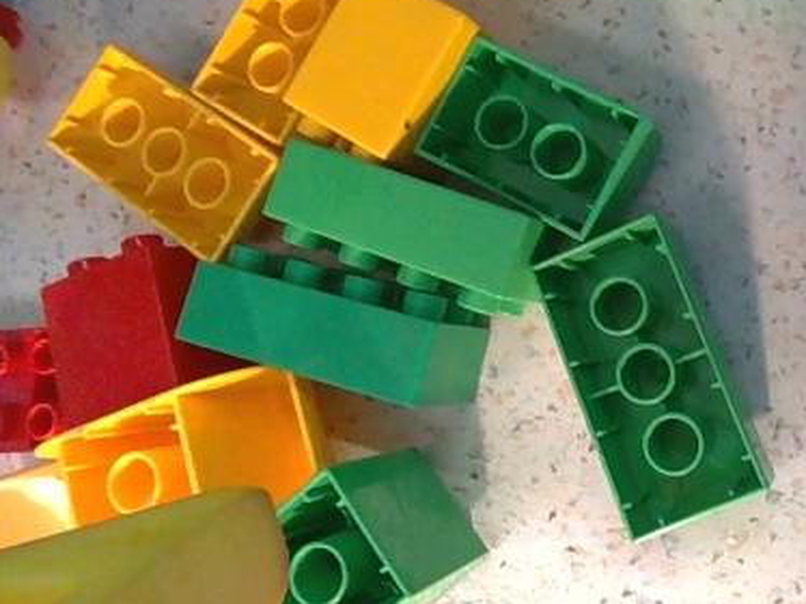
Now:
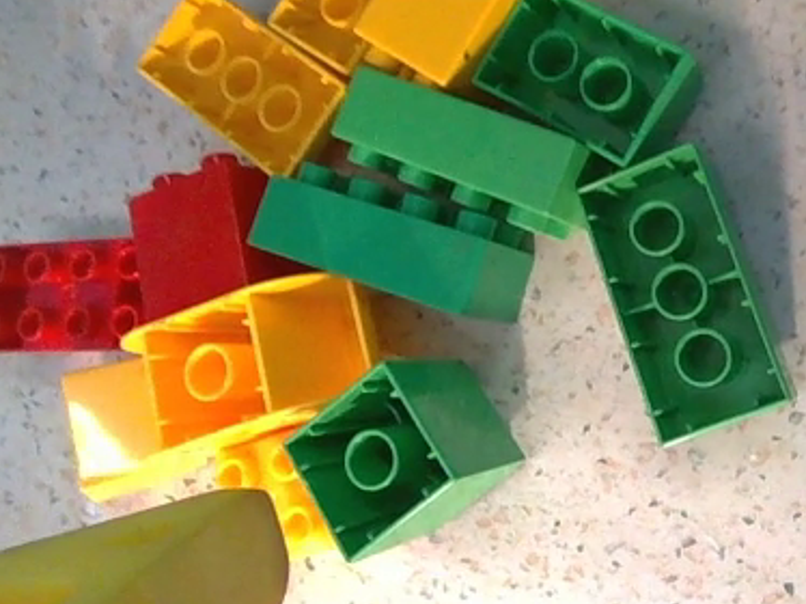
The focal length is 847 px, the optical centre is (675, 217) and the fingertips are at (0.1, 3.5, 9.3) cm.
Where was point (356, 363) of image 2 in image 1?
[300, 462]
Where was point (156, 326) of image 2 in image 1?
[74, 434]
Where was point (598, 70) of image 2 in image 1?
[549, 135]
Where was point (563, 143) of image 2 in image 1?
[515, 219]
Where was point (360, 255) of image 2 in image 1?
[300, 347]
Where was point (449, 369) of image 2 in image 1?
[401, 460]
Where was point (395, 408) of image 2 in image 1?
[342, 517]
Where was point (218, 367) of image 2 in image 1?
[145, 478]
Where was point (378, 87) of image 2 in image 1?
[312, 161]
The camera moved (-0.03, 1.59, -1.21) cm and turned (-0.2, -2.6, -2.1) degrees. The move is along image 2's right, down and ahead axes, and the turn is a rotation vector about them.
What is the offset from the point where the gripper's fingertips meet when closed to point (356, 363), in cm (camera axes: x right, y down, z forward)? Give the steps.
Match in image 1: (300, 462)
Lens distortion: small
Without the rotation = (300, 462) rotated by (0.2, 2.6, 2.1) degrees = (337, 441)
Shift in y = 441 − 363 = 78 px
Pixels from centre = 441 − 217 = 224 px
Depth = (focal length × move down − pixels from centre × move ahead) ÷ shift = (847 × 1.59 − 224 × (-1.21)) ÷ 78 = (1346.73 − (-271.04)) ÷ 78 = 1617.77 ÷ 78 = 20.7 cm
Right of the camera = (x − centre x) × depth ÷ focal length = (356 − 675) × 20.7 ÷ 847 = -7.8 cm
Down from the camera = (y − centre y) × depth ÷ focal length = (363 − 217) × 20.7 ÷ 847 = 3.6 cm
From the fingertips = (right, down, depth) − fingertips = (-7.8, 3.6, 20.7) − (0.1, 3.5, 9.3) = (-7.9, 0.1, 11.4) cm
Would the fingertips close on that exact spot? no
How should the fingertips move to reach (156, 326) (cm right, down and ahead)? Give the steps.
Match in image 1: (74, 434)
Lens distortion: small
Without the rotation = (74, 434) rotated by (0.2, 2.6, 2.1) degrees = (123, 404)
Shift in y = 404 − 326 = 78 px
Pixels from centre = 404 − 217 = 187 px
Depth = (focal length × move down − pixels from centre × move ahead) ÷ shift = (847 × 1.59 − 187 × (-1.21)) ÷ 78 = (1346.73 − (-226.27)) ÷ 78 = 1573 ÷ 78 = 20.2 cm
Right of the camera ≈ -12.5 cm
Down from the camera ≈ 2.6 cm
From the fingertips = (right, down, depth) − fingertips = (-12.5, 2.6, 20.2) − (0.1, 3.5, 9.3) = (-12.6, -0.9, 10.9) cm
Would the fingertips close on that exact spot? no
